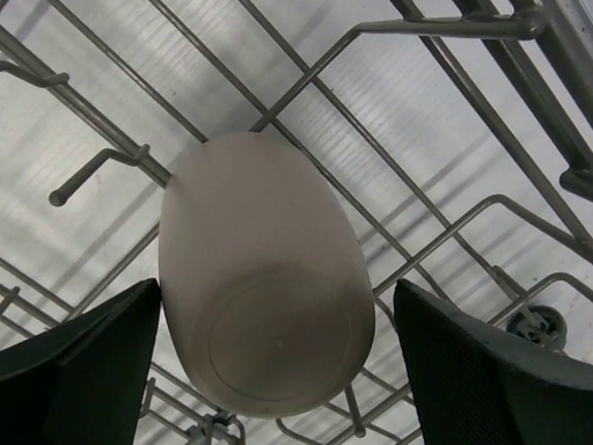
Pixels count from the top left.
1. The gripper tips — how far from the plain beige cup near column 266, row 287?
36mm
